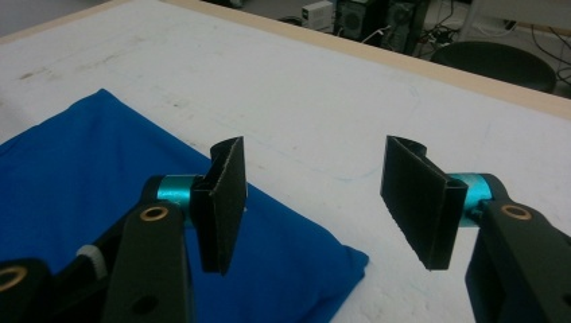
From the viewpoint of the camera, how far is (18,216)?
23.5cm

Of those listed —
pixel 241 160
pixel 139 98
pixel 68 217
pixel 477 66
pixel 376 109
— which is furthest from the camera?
pixel 477 66

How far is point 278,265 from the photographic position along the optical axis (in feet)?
0.635

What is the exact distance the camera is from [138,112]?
1.050 feet

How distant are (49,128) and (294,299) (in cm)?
30.5

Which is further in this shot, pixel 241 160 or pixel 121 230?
pixel 241 160

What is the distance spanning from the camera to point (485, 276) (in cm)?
6.9

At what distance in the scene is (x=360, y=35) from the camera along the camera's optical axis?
4.910ft

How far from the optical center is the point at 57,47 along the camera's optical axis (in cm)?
45.6

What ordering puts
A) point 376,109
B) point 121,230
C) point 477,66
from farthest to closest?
point 477,66
point 376,109
point 121,230

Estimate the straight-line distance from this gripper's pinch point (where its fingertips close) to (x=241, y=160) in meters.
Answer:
0.027

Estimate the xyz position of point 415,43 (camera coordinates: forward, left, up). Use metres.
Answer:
(1.684, -0.754, 0.679)

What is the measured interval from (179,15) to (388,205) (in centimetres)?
55.6

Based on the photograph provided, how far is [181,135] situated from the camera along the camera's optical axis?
0.986 ft

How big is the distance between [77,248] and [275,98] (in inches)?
9.12

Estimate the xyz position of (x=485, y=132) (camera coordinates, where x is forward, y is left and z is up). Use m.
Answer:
(0.285, -0.197, 0.028)

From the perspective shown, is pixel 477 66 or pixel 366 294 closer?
pixel 366 294

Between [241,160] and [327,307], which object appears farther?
[327,307]

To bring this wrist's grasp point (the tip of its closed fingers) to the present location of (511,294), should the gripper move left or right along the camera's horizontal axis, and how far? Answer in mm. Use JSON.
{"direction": "right", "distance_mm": 34}

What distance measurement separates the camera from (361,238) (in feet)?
0.699

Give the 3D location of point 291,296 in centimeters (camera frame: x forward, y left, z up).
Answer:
(17.9, -0.4, -8.3)

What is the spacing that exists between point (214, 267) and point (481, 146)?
283 millimetres

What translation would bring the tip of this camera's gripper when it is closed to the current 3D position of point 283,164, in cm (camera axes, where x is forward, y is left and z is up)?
(15.4, 1.0, 0.3)

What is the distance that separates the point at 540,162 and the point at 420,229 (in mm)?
252

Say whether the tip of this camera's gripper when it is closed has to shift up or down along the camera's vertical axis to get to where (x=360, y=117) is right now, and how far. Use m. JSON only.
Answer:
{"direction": "up", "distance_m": 0.052}

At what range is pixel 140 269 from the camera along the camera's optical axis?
0.054m

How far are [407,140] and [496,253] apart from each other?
0.047m
